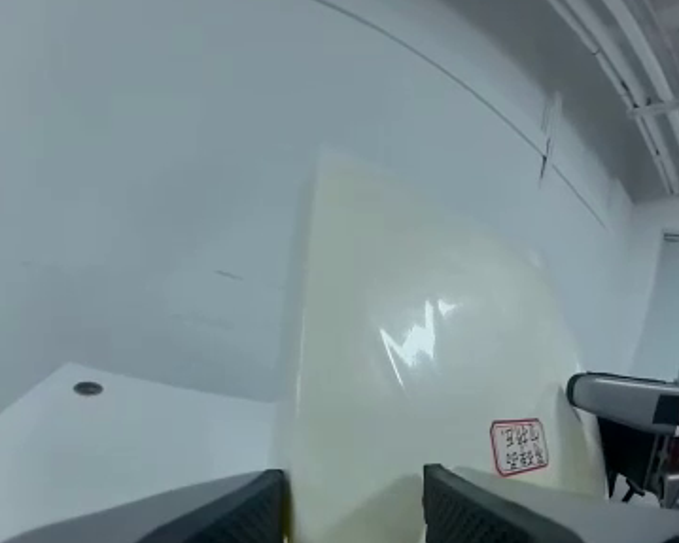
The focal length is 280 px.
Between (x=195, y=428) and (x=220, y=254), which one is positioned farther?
(x=220, y=254)

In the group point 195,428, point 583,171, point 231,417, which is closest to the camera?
point 195,428

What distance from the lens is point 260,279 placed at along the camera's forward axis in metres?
0.915

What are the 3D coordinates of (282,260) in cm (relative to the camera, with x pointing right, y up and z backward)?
(-18.5, 3.9, -93.7)

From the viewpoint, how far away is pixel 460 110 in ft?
3.742

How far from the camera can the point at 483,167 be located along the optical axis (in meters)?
1.189

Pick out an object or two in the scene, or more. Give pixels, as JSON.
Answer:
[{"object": "folder", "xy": [411, 337]}]

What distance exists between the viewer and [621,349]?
1764 mm

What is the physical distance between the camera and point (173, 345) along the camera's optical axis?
82.8 cm

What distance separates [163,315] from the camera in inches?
32.25

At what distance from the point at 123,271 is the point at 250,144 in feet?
1.813

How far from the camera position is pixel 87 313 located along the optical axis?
73.8cm

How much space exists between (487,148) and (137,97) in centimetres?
135.3

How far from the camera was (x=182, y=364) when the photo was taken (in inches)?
32.94

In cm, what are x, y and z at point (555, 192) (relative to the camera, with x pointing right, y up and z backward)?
(117.4, 48.8, -136.2)

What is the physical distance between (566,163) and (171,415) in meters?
2.139

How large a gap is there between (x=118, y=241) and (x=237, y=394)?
62.6 cm

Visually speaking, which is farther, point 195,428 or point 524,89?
point 524,89
